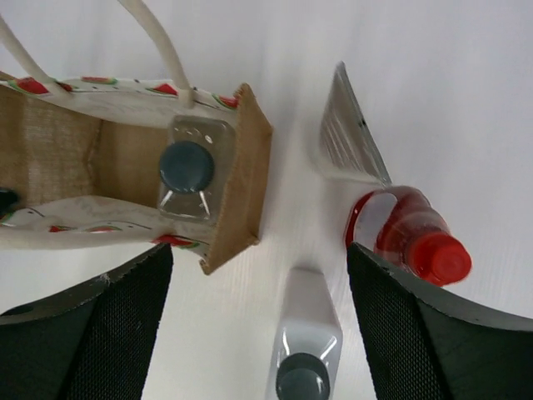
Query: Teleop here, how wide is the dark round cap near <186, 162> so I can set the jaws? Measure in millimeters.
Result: The dark round cap near <186, 162>: about 35 mm.
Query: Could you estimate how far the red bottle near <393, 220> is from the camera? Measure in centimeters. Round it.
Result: It's 23 cm away.
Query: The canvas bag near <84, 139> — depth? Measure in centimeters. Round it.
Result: 35 cm.
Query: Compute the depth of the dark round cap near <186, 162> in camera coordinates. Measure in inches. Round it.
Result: The depth is 8 in.
